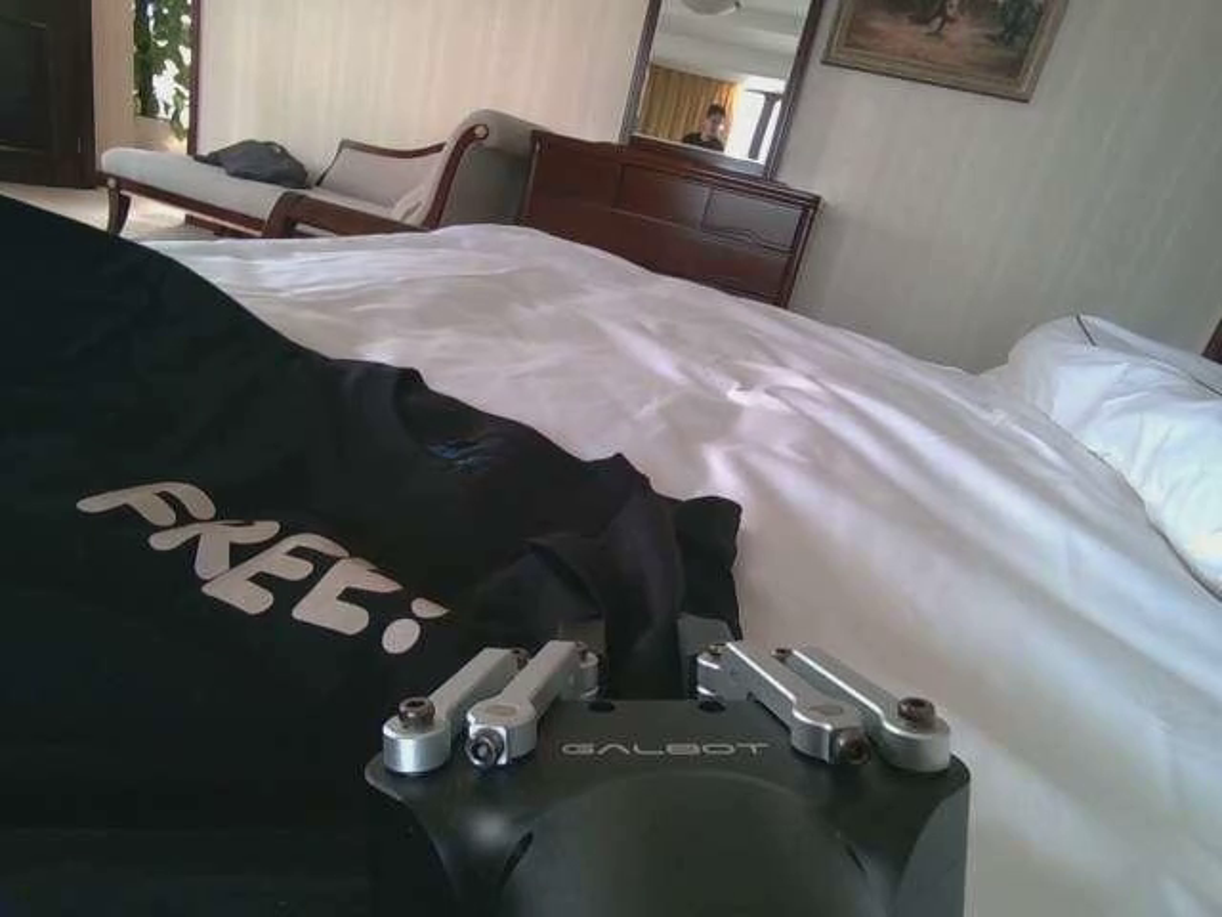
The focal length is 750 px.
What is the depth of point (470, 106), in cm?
348.3
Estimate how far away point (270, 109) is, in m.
3.797
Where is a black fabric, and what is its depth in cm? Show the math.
Pixel: (260, 161)
Endpoints: (212, 151), (304, 169)
Size in the image = √((304 − 212)² + (169 − 151)²) = 94 px
Actual size ≈ 43.1 cm
Depth = focal length × actual size ÷ size in the image = 750 × 43.1 ÷ 94 = 343.9 cm
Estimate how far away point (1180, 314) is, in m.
2.864
